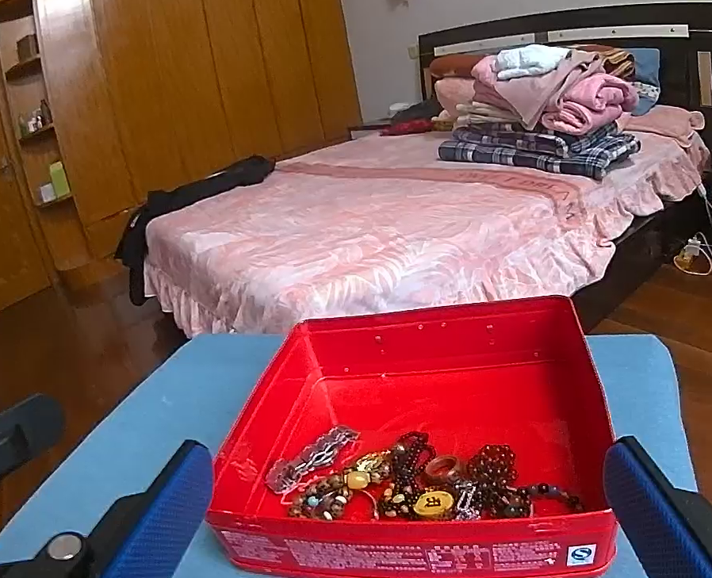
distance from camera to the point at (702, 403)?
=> 92.4 cm
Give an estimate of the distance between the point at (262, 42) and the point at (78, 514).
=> 350.7 cm
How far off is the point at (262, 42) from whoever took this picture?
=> 320.2 cm
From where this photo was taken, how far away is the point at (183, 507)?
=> 8.6 cm
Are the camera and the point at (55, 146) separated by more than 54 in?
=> yes
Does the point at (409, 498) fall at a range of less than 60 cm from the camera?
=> yes
